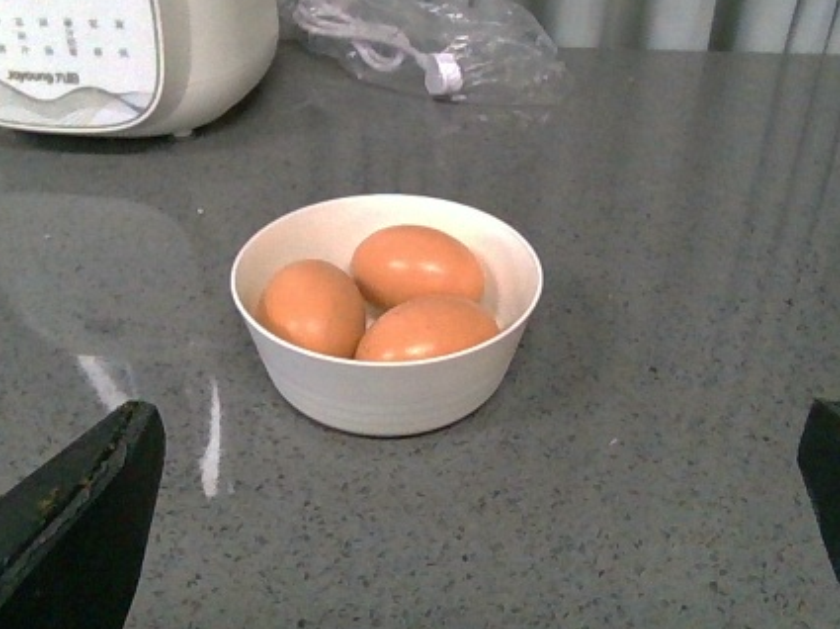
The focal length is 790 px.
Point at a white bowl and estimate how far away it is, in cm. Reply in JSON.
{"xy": [416, 396], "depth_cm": 27.0}
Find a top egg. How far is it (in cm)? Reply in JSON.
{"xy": [408, 262], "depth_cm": 32.5}
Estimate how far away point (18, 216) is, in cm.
43.5
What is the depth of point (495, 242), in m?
0.331
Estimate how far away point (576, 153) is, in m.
0.515
